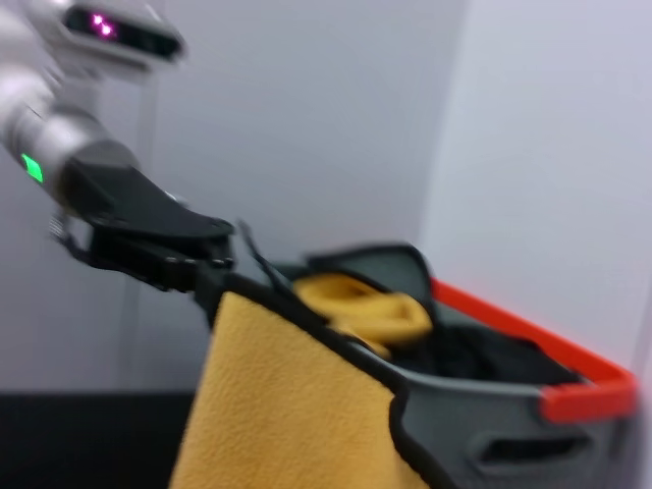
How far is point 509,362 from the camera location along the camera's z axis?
1.657ft

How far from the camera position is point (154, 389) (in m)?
0.78

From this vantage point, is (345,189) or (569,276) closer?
(569,276)

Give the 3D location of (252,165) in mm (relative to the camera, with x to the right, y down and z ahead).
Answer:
(-101, -100, 766)

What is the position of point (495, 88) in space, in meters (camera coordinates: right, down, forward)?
(0.207, -0.201, 0.790)

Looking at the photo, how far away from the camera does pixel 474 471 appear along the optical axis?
45.7 cm

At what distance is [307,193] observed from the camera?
0.81m

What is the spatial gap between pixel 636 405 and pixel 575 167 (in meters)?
0.26

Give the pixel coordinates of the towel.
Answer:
(276, 406)

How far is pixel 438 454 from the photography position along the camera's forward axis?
44.7 cm

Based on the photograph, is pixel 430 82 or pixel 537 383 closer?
pixel 537 383

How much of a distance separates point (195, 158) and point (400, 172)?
0.29 metres

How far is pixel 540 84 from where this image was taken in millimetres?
727

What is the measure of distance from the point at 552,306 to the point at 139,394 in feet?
1.60

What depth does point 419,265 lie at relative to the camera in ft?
2.18

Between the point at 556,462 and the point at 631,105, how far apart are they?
0.36 metres

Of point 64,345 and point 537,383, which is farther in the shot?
point 64,345

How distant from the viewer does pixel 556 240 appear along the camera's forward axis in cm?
68.0
